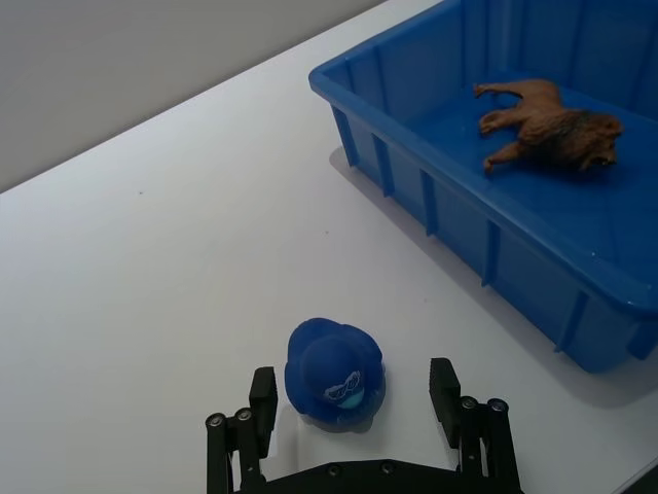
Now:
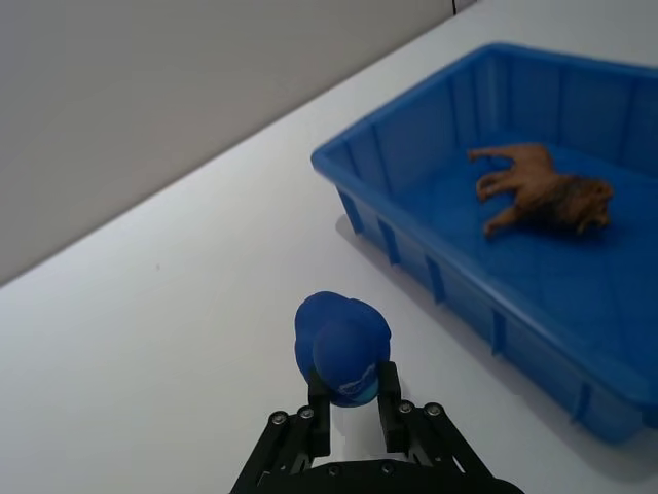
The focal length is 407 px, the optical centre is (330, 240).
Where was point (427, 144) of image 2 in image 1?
[431, 77]
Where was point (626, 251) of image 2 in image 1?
[629, 193]
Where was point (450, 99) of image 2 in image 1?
[460, 29]
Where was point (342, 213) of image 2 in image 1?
[338, 145]
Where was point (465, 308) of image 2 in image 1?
[458, 237]
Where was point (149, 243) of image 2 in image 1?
[133, 170]
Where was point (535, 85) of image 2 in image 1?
[552, 18]
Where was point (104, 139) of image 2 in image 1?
[88, 56]
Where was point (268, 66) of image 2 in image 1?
out of view
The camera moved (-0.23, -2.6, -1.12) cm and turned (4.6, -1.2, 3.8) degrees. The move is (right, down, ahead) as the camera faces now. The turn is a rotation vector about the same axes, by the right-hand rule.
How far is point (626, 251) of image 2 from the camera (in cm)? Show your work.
Match in image 1: (629, 193)
Lens distortion: small
With the camera's turn undone = (629, 193) rotated by (-4.6, 1.2, -3.8) degrees = (637, 205)
Parallax in y = 205 - 251 = -46 px
Pixels from centre = 205 - 240 = -35 px
Depth = (focal length × move down - pixels from centre × move ahead) / parallax = (407 × (-2.6) - (-35) × (-1.12)) / (-46) = (-1058.2 - 39.2) / (-46) = -1097.4 / (-46) = 23.9 cm
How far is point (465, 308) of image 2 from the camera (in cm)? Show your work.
Match in image 1: (458, 237)
Lens distortion: small
With the camera's turn undone = (458, 237) rotated by (-4.6, 1.2, -3.8) degrees = (468, 261)
Parallax in y = 261 - 308 = -47 px
Pixels from centre = 261 - 240 = 21 px
Depth = (focal length × move down - pixels from centre × move ahead) / parallax = (407 × (-2.6) - 21 × (-1.12)) / (-47) = (-1058.2 - (-23.52)) / (-47) = -1034.68 / (-47) = 22.0 cm
